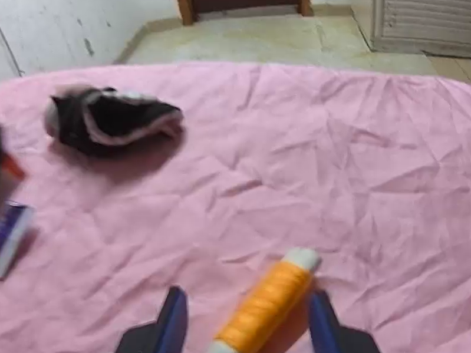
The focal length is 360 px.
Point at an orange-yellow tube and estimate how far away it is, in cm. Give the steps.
Pixel: (275, 296)
Edges: (247, 297), (280, 324)
Apparent span = √((280 - 247)² + (324 - 297)²) = 43 px
Actual span ≈ 1.5 cm
Distance from the camera = focal length × actual span / apparent span = 360 × 1.5 / 43 = 12.6 cm
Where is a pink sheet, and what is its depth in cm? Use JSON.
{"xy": [452, 208], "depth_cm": 15.3}
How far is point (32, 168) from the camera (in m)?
0.221
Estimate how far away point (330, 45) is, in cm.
184.7
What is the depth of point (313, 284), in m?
0.143
